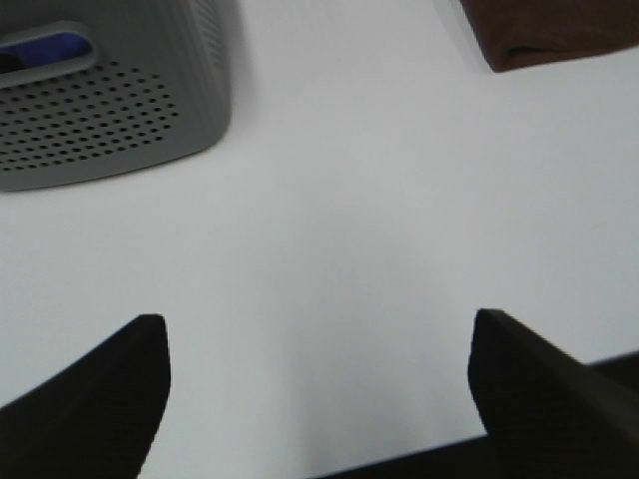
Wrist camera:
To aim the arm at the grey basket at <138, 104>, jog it 5 in to the left and 1 in up.
